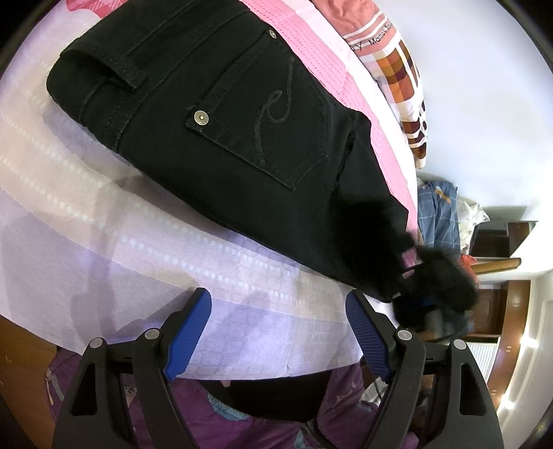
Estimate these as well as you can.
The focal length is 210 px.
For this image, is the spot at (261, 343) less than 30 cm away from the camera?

yes

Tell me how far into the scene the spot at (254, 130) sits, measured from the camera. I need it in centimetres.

roughly 13.5 cm

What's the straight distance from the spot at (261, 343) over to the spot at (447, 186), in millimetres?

roughly 1207 mm

